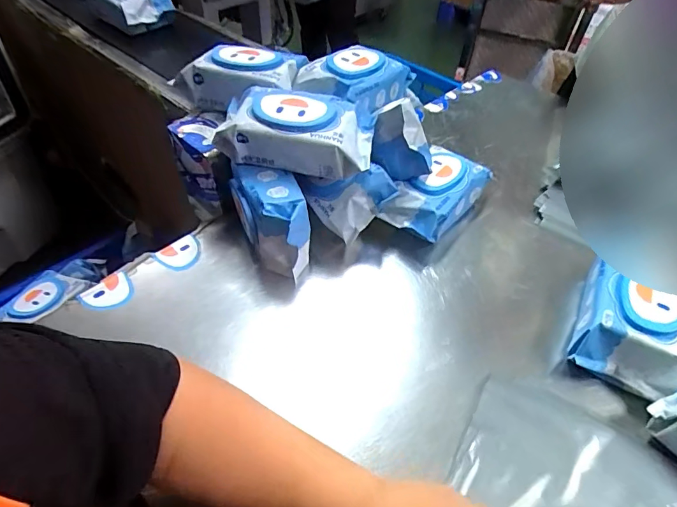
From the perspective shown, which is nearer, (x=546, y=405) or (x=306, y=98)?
(x=546, y=405)

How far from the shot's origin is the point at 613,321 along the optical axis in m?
0.48

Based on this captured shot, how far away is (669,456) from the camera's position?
441mm

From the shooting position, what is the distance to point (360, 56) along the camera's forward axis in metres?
0.65

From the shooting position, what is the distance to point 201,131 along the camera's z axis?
621mm

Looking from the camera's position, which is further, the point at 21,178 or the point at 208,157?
the point at 21,178

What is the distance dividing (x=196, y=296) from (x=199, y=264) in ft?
0.17

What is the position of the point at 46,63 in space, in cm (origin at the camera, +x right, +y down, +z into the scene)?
(-68.5, -44.6, 101.9)

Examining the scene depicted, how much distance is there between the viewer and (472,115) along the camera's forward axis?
0.90 meters

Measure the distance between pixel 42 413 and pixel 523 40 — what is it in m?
2.55

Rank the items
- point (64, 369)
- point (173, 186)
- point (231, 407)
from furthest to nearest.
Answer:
point (173, 186)
point (231, 407)
point (64, 369)

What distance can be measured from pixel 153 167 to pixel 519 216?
3.343ft

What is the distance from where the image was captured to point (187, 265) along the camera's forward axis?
58.5 cm

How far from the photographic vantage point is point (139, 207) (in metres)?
1.44

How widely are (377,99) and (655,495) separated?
0.57 meters

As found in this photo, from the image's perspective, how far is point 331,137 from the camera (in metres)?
0.53

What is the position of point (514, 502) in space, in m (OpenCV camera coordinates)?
(0.164, 0.233, 0.406)

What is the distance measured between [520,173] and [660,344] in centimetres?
37.8

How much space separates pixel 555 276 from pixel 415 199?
8.72 inches

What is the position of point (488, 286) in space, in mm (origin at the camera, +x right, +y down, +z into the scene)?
(207, 45, 600)

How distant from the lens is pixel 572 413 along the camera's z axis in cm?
46.7

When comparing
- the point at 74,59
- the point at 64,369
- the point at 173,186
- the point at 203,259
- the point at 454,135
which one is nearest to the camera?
the point at 64,369

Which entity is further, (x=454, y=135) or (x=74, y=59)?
(x=74, y=59)
